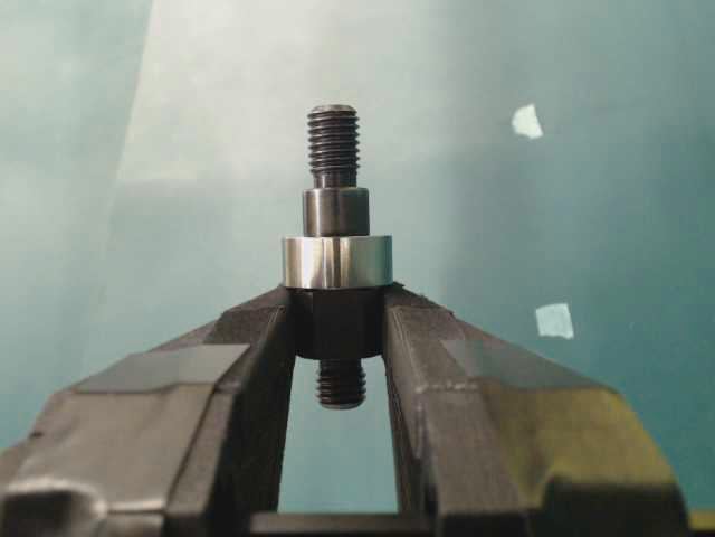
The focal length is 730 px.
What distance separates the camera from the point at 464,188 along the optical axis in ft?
0.940

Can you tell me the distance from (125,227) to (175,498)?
268 millimetres

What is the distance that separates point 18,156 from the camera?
1.156 ft

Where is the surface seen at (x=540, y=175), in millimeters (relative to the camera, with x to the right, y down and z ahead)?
(73, -40, 282)

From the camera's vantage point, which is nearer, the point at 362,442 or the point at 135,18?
the point at 362,442

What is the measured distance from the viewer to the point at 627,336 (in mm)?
246

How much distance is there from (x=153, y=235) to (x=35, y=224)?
6.3 cm

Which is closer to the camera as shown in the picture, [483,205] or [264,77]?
[483,205]

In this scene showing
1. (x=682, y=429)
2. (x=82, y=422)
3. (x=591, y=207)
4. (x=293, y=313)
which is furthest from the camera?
(x=591, y=207)

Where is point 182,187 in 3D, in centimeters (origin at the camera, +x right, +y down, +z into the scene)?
(-7.4, -4.0, 31.8)

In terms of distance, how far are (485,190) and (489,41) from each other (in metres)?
0.076

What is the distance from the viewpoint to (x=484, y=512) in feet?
0.207

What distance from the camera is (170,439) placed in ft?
0.234

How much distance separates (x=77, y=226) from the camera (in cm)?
32.3

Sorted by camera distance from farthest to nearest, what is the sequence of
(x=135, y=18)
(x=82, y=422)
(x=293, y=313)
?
(x=135, y=18) → (x=293, y=313) → (x=82, y=422)

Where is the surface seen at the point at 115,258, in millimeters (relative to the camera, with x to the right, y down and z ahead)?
(-101, -9, 310)

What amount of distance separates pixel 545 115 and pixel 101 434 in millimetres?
257

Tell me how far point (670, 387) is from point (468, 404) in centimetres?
18.3

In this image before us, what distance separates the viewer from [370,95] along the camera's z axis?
0.317 metres

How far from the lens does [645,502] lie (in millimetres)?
64

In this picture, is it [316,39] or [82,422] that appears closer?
[82,422]

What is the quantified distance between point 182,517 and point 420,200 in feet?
0.772

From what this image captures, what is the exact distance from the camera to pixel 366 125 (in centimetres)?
31.1
